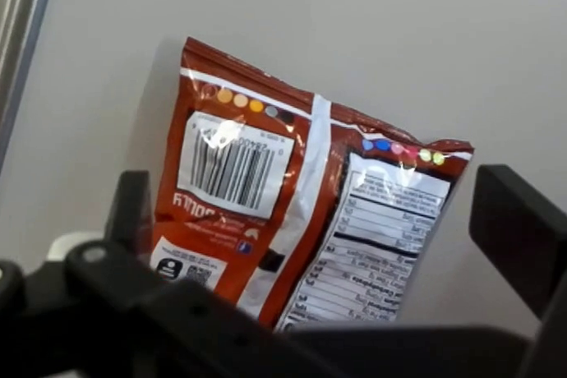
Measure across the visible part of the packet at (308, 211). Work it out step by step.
Real span: about 11.3 cm
Endpoints: (165, 157), (418, 253)
Apparent span = sqrt((418 - 165)^2 + (253 - 157)^2) = 271 px
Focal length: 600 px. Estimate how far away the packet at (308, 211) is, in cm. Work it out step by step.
Distance from the camera = focal length * real span / apparent span = 600 * 11.3 / 271 = 25.0 cm
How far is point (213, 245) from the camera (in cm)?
24.9
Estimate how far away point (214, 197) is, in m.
0.24
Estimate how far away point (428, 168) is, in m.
0.25
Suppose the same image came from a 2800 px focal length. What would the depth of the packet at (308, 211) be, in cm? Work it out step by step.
Distance from the camera = focal length * real span / apparent span = 2800 * 11.3 / 271 = 116.8 cm
